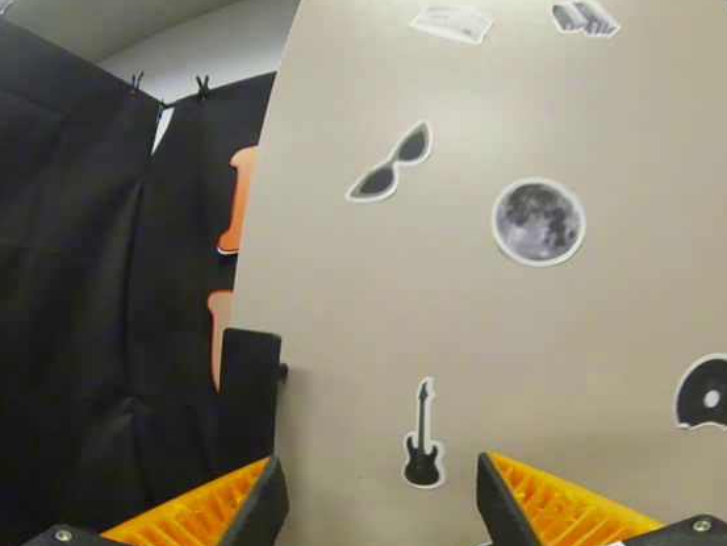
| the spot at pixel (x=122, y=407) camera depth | 835 millimeters. |
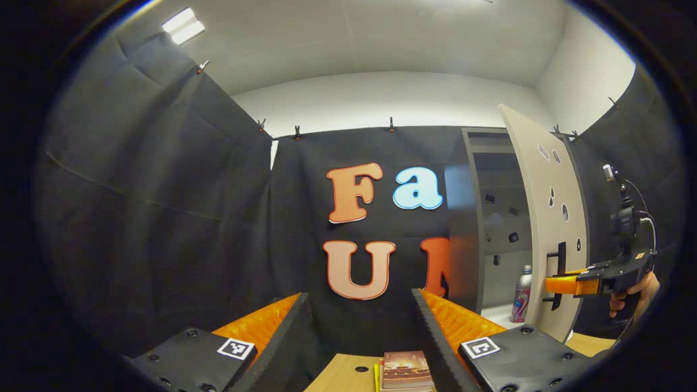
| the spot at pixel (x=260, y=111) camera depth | 2235 millimeters. |
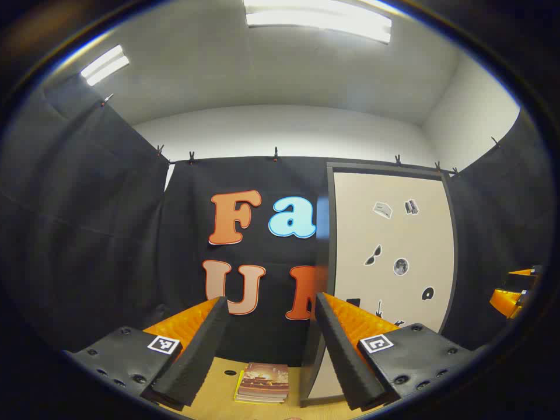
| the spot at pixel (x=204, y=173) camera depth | 999 millimeters. |
